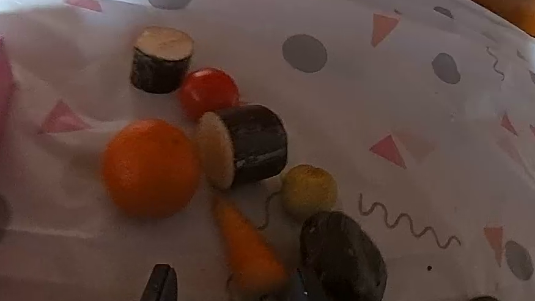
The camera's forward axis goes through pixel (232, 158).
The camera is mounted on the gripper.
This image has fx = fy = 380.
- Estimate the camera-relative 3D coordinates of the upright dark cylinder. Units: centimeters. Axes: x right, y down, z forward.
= (-3.4, -5.7, 17.9)
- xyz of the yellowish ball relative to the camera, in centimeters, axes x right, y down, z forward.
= (3.4, 0.6, 16.1)
